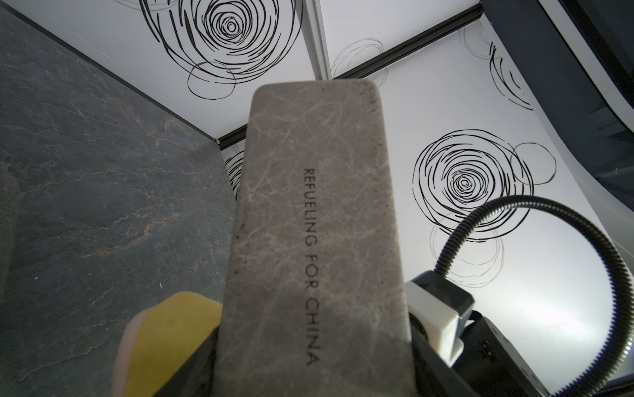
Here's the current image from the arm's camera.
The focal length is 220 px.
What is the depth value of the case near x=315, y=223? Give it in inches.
approx. 3.7 inches
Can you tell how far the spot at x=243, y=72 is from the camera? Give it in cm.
approx. 59.2 centimeters
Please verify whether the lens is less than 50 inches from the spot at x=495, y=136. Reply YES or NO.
YES
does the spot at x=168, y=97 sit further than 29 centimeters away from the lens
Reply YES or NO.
YES
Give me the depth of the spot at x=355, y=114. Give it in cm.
approx. 10.9 centimeters
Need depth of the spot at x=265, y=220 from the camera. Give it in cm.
approx. 9.4 centimeters
